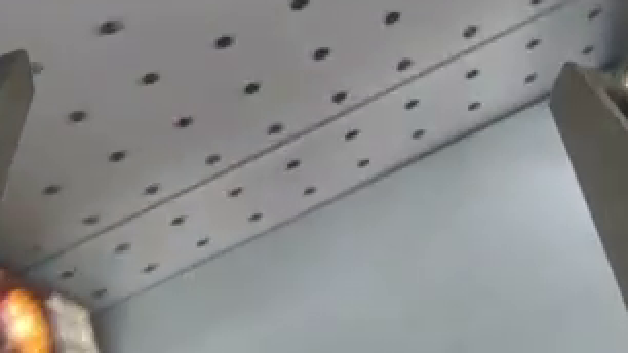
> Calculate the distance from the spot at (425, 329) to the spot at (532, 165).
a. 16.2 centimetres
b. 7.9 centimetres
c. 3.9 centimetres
b
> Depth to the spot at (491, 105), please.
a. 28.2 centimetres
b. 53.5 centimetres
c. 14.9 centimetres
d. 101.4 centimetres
a
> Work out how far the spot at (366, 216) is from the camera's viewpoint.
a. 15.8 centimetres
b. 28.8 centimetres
b
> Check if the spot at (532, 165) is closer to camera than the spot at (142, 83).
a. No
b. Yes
a
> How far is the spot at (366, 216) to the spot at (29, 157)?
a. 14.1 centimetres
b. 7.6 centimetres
a
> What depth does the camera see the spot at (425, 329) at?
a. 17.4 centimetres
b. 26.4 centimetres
b
